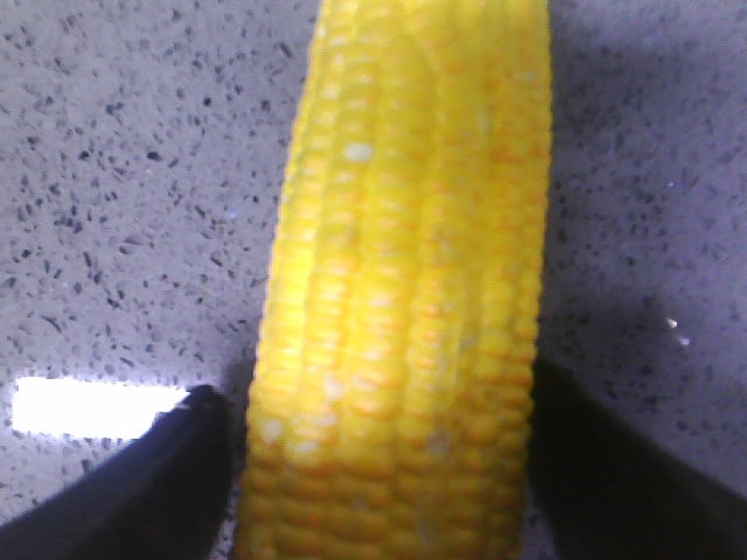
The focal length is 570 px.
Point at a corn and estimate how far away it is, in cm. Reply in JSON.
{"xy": [390, 407], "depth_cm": 8.5}
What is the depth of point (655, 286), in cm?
13.3
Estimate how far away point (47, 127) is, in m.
0.132
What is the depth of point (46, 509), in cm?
7.3
